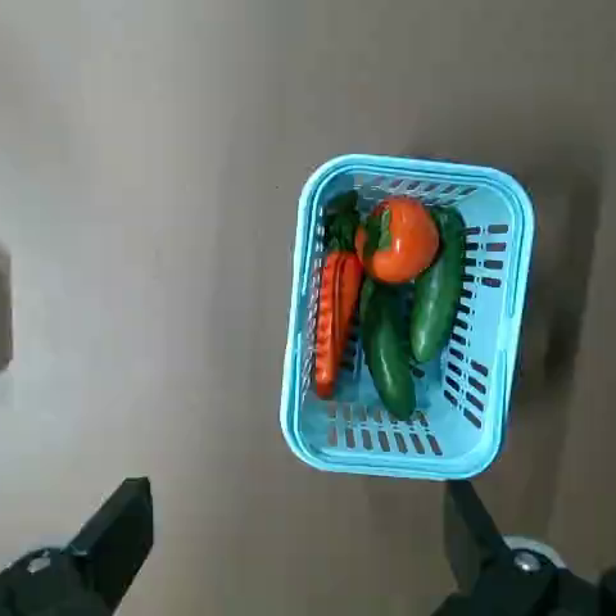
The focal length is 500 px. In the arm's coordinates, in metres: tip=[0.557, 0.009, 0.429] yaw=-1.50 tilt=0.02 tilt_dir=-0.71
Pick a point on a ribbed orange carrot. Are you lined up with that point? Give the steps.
Ribbed orange carrot: at (330, 322)
Where the gripper would land: (316, 324)
Offset right in the picture ≈ 0.014 m
Offset up in the picture ≈ 0.003 m
Picture right, in the arm's axes = (cos(yaw), sin(yaw)) = (cos(-1.50), sin(-1.50)) = (0.071, -0.997)
Picture up, in the arm's axes = (-sin(yaw), cos(yaw)) = (0.997, 0.071)
Move = offset right × picture right + offset up × picture up = 0.014 × (0.071, -0.997) + 0.003 × (0.997, 0.071) = (0.004, -0.014) m
Goal = tip + move = (0.557, 0.009) + (0.004, -0.014) = (0.561, -0.005) m
Distance to move = √(0.004² + (-0.014)²) = 0.015 m
Lined up (within 0.02 m)? 0.015 < 0.02, so yes
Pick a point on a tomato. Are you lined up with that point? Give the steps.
Tomato: at (398, 240)
Where the gripper would land: (316, 324)
Offset right in the picture ≈ 0.080 m
Offset up in the picture ≈ 0.089 m
Picture right, in the arm's axes = (cos(yaw), sin(yaw)) = (cos(-1.50), sin(-1.50)) = (0.071, -0.997)
Picture up, in the arm's axes = (-sin(yaw), cos(yaw)) = (0.997, 0.071)
Move = offset right × picture right + offset up × picture up = 0.080 × (0.071, -0.997) + 0.089 × (0.997, 0.071) = (0.094, -0.073) m
Goal = tip + move = (0.557, 0.009) + (0.094, -0.073) = (0.651, -0.064) m
Distance to move = √(0.094² + (-0.073)²) = 0.119 m
Lined up (within 0.02 m)? 0.119 ≥ 0.02, so no
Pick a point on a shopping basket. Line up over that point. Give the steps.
Shopping basket: at (499, 372)
Where the gripper would land: (316, 324)
Offset right in the picture ≈ 0.164 m
Offset up in the picture ≈ -0.031 m
Picture right, in the arm's axes = (cos(yaw), sin(yaw)) = (cos(-1.50), sin(-1.50)) = (0.071, -0.997)
Picture up, in the arm's axes = (-sin(yaw), cos(yaw)) = (0.997, 0.071)
Move = offset right × picture right + offset up × picture up = 0.164 × (0.071, -0.997) + (-0.031) × (0.997, 0.071) = (-0.019, -0.166) m
Goal = tip + move = (0.557, 0.009) + (-0.019, -0.166) = (0.538, -0.157) m
Distance to move = √((-0.019)² + (-0.166)²) = 0.167 m
Already lined up (within 0.02 m)? 0.167 ≥ 0.02, so no
